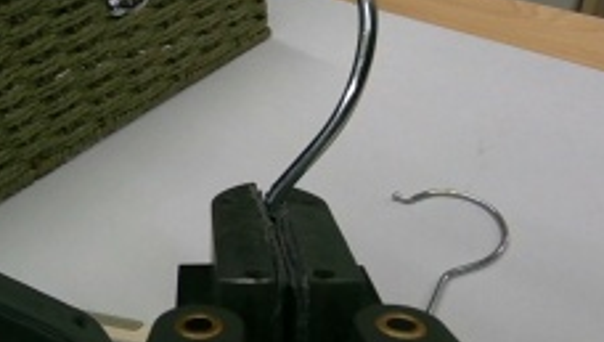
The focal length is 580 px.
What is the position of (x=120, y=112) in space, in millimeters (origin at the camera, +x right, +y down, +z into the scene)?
(-107, -35, 331)

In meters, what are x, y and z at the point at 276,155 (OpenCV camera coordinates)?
(-0.014, -0.008, 0.311)

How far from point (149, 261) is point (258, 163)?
0.267ft

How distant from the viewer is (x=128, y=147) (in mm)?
325

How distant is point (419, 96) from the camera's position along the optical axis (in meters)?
0.342

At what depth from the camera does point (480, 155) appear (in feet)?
0.988

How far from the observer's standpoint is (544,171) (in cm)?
29.0

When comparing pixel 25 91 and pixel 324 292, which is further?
pixel 25 91

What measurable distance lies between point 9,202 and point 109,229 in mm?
67

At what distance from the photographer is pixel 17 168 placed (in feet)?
0.960

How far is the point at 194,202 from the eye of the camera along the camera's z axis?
0.940 ft

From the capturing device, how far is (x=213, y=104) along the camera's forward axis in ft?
1.151

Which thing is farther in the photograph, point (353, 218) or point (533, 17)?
point (533, 17)

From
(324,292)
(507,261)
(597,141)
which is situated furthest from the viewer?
(597,141)

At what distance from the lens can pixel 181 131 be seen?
33.3cm

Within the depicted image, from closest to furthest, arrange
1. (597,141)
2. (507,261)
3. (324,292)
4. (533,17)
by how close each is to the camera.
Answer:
(324,292) < (507,261) < (597,141) < (533,17)

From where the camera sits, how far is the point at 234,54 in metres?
0.383

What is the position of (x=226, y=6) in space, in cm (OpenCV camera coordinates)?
(-4.8, -10.3, 36.2)

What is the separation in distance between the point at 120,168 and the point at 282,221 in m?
0.231

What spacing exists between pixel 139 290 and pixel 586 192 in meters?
0.204

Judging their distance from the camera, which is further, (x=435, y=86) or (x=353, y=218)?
(x=435, y=86)

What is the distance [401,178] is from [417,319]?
0.220 meters

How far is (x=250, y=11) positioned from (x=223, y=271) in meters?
0.324
